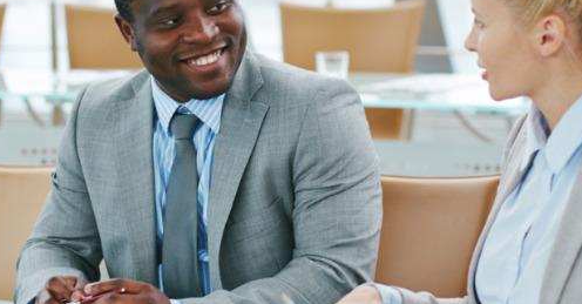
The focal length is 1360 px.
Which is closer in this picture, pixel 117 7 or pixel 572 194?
pixel 572 194

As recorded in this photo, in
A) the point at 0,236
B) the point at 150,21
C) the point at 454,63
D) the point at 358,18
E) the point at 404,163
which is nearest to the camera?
the point at 150,21

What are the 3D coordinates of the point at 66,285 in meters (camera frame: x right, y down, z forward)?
(-0.29, 0.18, 1.79)

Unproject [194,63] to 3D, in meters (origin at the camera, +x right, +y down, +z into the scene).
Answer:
(-0.14, -0.13, 2.00)

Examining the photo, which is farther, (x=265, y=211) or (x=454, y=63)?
(x=454, y=63)

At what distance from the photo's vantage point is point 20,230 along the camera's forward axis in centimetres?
243

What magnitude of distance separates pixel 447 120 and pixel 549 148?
4.16m

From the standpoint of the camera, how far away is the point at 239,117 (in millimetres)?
2037

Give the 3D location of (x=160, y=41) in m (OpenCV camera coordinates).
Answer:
(-0.19, -0.16, 2.01)

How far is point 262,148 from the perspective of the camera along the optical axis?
2020 millimetres

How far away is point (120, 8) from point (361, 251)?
1.72 ft

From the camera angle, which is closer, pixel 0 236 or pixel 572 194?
pixel 572 194

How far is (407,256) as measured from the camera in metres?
2.24

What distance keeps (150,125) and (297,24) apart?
2734 mm

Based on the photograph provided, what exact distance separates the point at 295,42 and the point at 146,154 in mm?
2740

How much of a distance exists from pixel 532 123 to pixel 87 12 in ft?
10.7

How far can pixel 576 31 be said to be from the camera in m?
1.67

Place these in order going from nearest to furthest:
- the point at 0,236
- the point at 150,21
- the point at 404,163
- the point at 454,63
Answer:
the point at 150,21, the point at 0,236, the point at 404,163, the point at 454,63

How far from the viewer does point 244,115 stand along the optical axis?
204 centimetres

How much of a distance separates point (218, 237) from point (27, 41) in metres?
7.17

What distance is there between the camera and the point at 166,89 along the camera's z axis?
2077 mm

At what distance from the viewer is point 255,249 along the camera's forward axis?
2.03m

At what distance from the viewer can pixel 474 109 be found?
11.7 ft
